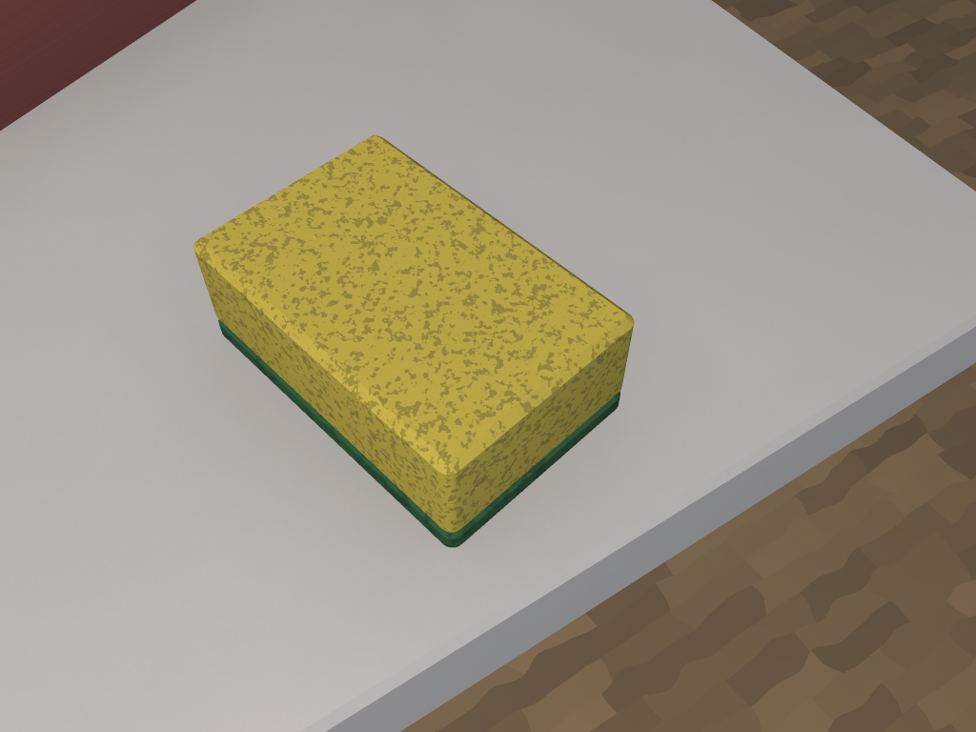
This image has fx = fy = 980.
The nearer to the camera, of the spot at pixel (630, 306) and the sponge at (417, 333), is the sponge at (417, 333).
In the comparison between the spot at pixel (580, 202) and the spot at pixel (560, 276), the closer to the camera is the spot at pixel (560, 276).
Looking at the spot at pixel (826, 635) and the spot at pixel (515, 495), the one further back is the spot at pixel (826, 635).
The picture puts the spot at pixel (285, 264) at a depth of 8 inches.
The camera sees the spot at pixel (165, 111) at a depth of 12 inches.
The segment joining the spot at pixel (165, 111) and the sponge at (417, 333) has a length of 6 inches.
